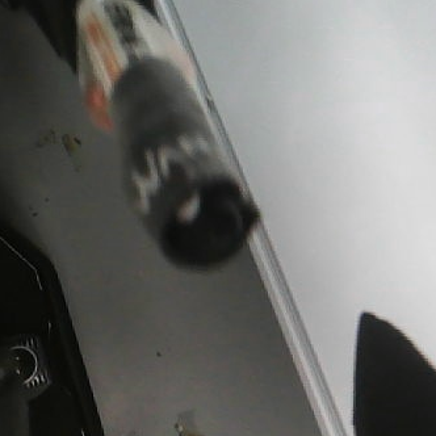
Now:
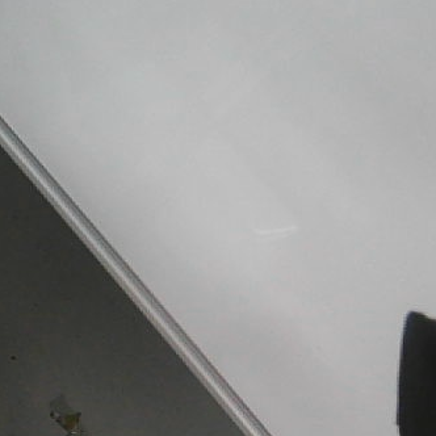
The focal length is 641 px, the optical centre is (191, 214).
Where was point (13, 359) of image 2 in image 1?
[159, 357]
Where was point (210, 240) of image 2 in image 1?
out of view
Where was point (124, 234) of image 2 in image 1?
[339, 346]
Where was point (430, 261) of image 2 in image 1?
out of view
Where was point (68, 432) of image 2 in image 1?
out of view
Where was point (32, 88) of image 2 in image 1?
[290, 142]
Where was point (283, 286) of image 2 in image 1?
out of view
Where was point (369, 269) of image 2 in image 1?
out of view
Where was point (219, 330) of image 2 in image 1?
out of view
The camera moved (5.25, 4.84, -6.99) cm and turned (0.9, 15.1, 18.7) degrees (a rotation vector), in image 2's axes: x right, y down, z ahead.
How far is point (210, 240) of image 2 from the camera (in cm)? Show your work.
Same point in image 1: out of view, so can't triangulate
Estimated depth ~ 39.7 cm
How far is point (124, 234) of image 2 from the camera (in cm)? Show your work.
Same point in image 1: (339, 346)
Lens distortion: small
Without the rotation = (339, 346) rotated by (-0.9, -15.1, -18.7) degrees = (205, 326)
Shift in y = 326 - 234 = 92 px
Pixels from centre = 326 - 214 = 112 px
Depth = (focal length * move down - pixels from centre * move ahead) / shift = (641 * 4.84 - 112 * (-6.99)) / 92 = (3102.44 - (-782.88)) / 92 = 3885.32 / 92 = 42.2 cm
